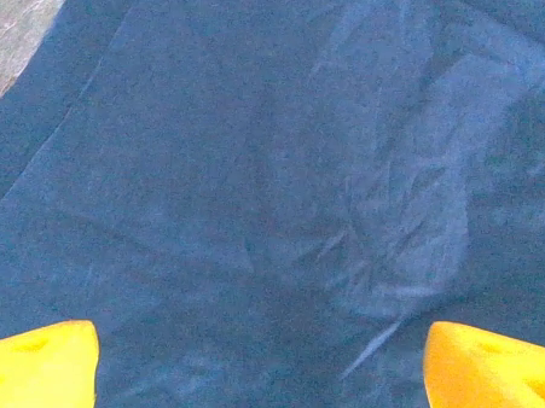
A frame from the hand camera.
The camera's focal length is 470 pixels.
Question: Please determine how far apart the spot at pixel (81, 334) and the spot at pixel (499, 307) are. Measure in inches.
Answer: 4.2

Question: Please determine how far apart the spot at pixel (242, 39) and the spot at pixel (235, 377) are. Measure in inches.
Answer: 3.8

Question: Please determine how far apart the spot at pixel (215, 299) and the spot at pixel (418, 157) are. Measure in inches.
Answer: 2.8

